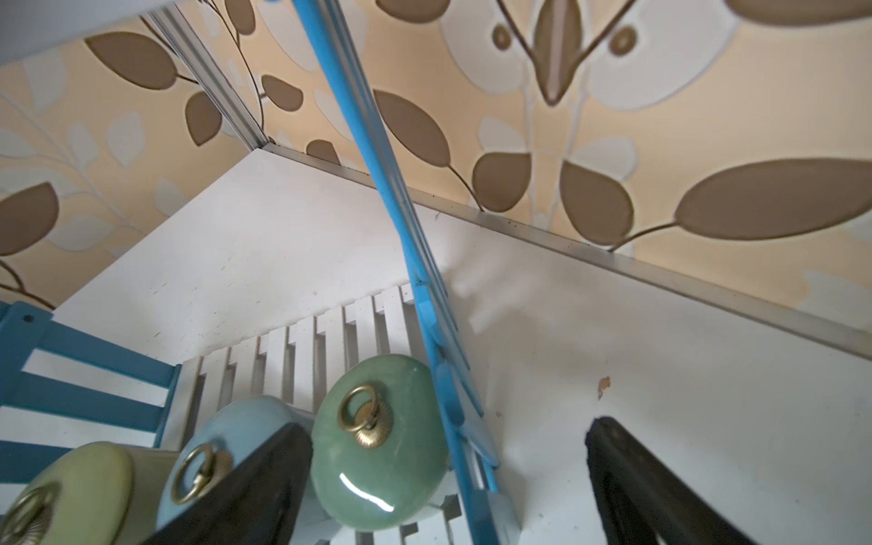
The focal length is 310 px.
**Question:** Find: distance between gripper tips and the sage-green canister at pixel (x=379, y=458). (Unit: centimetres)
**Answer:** 7.6 centimeters

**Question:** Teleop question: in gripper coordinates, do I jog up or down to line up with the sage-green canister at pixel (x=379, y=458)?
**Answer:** down

